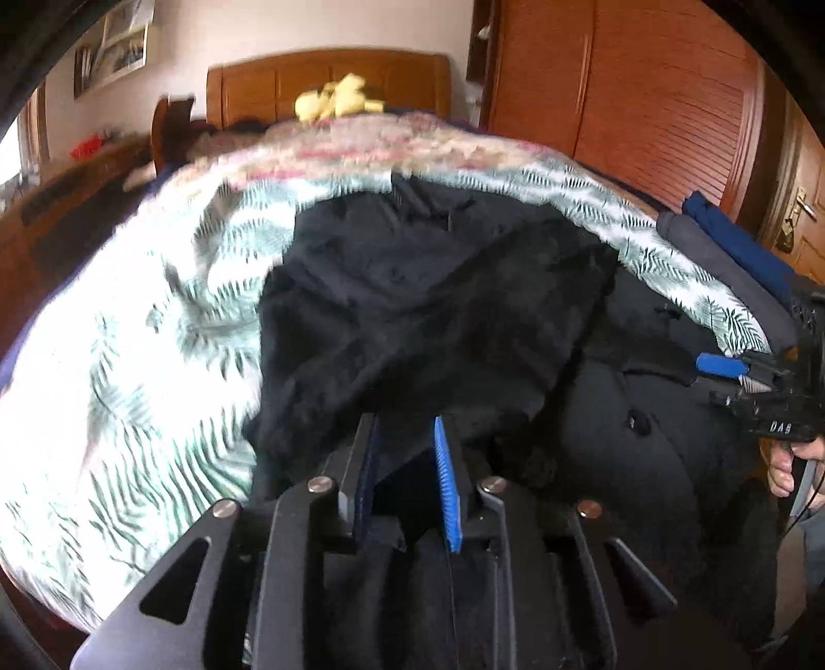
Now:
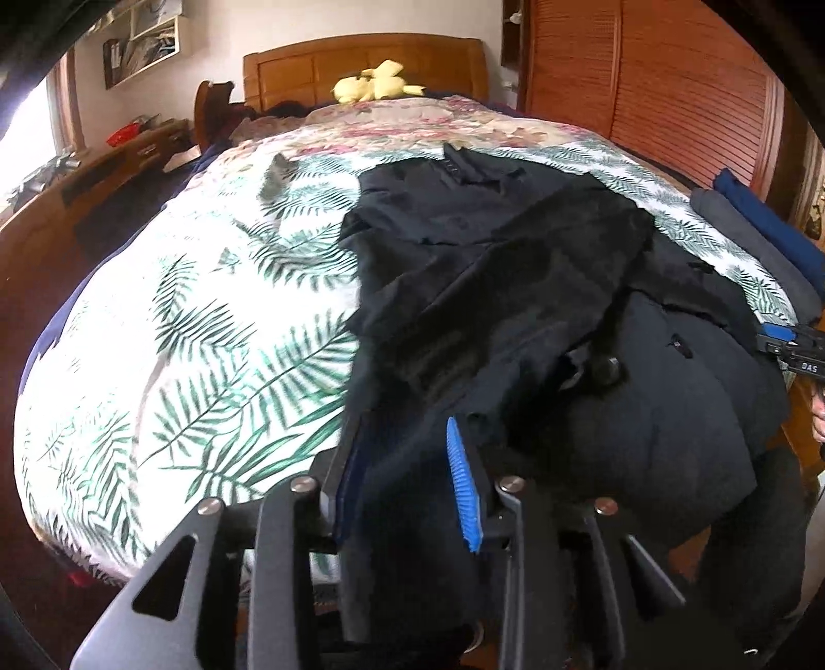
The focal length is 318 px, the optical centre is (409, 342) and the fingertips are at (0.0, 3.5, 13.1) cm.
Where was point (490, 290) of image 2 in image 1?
[414, 375]
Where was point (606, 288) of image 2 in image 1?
[557, 359]
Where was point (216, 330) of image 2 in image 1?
[137, 411]
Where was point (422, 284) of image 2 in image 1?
[329, 374]
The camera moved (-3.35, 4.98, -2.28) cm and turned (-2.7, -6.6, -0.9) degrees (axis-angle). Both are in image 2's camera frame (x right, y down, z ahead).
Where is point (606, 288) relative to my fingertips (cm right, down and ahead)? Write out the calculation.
In image 1: (557, 359)
Lens distortion: too large to triangulate
Depth ≈ 20.6 cm
Right of the camera ≈ 15.0 cm
Down from the camera ≈ -4.2 cm
Offset = (right, down, depth) - fingertips = (15.0, -4.2, 20.6) - (0.0, 3.5, 13.1) = (15.0, -7.7, 7.5) cm
Between the fingers? no
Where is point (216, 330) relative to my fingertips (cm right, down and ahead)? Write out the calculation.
In image 1: (137, 411)
Lens distortion: too large to triangulate
Depth ≈ 21.7 cm
Right of the camera ≈ -15.2 cm
Down from the camera ≈ -1.0 cm
Offset = (right, down, depth) - fingertips = (-15.2, -1.0, 21.7) - (0.0, 3.5, 13.1) = (-15.2, -4.5, 8.6) cm
Between the fingers? no
